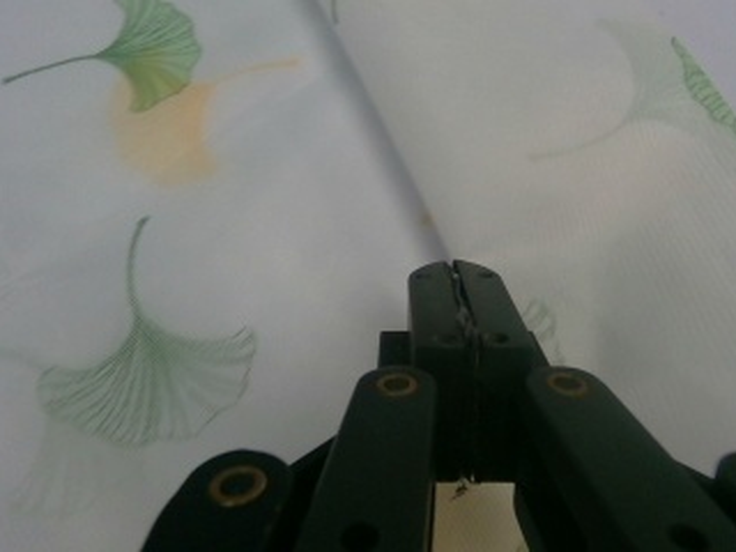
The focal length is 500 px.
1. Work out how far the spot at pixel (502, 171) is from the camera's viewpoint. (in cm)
15.1
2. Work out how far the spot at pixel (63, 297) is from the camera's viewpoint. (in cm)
14.2
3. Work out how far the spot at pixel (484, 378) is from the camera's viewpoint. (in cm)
7.9
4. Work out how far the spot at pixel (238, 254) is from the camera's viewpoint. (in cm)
14.5
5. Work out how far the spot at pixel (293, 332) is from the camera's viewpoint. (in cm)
13.6
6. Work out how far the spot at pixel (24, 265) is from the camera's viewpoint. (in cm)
14.6
